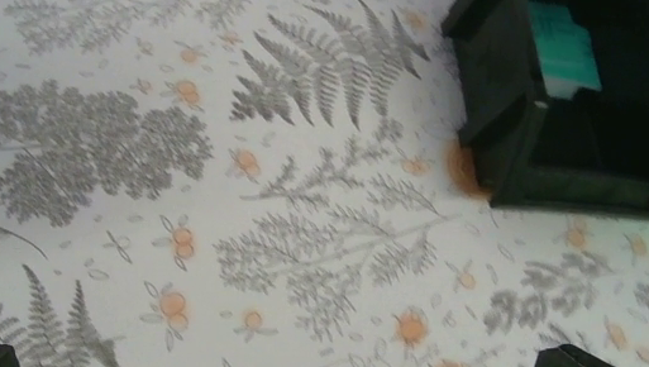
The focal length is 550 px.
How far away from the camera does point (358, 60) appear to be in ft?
1.250

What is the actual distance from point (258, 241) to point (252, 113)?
0.083 meters

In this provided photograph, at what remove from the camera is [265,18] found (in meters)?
0.373

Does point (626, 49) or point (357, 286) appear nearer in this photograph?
point (357, 286)

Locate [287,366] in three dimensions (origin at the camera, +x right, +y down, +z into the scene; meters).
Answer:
(-0.020, 0.094, 0.283)

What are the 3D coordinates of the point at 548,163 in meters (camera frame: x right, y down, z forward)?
(0.152, -0.013, 0.390)

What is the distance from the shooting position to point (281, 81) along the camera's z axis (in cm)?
35.5

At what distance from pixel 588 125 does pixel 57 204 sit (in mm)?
361

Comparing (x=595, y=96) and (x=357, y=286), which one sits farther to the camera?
(x=595, y=96)

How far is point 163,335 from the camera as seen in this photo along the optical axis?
270 mm

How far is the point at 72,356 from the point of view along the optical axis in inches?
9.98

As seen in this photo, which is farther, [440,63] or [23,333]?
[440,63]

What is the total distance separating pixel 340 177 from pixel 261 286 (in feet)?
0.280

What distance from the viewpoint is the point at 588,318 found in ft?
1.147

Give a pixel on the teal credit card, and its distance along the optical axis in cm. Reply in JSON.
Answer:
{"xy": [566, 47], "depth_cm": 40.8}

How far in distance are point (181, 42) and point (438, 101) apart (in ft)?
0.584

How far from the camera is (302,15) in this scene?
1.257 feet

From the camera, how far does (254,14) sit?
14.64 inches
